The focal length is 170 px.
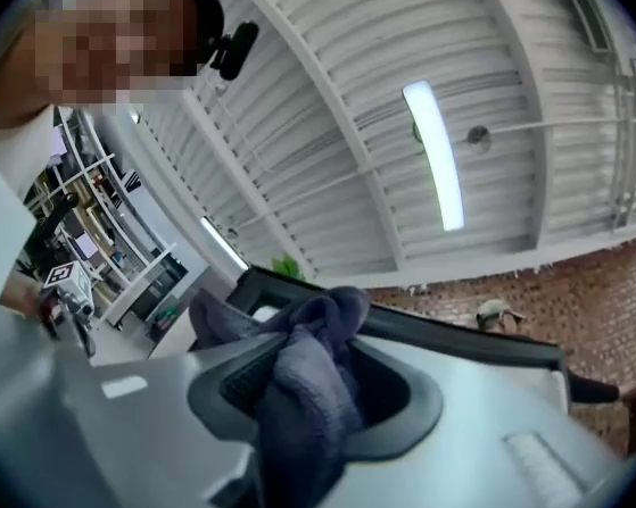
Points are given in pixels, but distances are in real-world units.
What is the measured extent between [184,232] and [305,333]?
12.921 ft

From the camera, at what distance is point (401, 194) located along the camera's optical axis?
159.1 cm

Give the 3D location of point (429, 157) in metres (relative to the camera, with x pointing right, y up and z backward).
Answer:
(0.778, 0.671, -0.977)

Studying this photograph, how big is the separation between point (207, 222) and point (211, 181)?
2.171ft

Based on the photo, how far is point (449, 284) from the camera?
1.508 m

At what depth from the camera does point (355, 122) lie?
1.292 meters

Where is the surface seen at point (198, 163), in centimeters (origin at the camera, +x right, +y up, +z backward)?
(-186.8, 142.9, -215.9)

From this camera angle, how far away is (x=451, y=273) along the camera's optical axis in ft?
5.242

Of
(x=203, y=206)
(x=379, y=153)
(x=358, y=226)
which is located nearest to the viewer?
(x=379, y=153)

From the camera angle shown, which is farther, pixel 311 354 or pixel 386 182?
pixel 386 182

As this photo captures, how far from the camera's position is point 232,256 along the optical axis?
2.828m

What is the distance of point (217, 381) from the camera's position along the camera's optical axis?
53 mm

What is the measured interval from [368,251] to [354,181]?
3.104ft

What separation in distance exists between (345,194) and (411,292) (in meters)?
1.291

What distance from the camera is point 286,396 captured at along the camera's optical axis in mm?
76

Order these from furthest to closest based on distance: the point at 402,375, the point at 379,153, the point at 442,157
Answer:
the point at 379,153 → the point at 442,157 → the point at 402,375

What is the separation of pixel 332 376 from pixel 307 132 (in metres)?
1.909

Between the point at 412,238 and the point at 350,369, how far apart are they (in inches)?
81.83

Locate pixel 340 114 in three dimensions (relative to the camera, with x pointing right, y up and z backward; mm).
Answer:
(195, 1173, -1191)

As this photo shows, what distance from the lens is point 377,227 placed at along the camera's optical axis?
1942 millimetres

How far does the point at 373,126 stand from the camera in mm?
1270

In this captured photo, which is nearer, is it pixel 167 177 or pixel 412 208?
pixel 412 208

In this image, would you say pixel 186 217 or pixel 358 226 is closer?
pixel 358 226
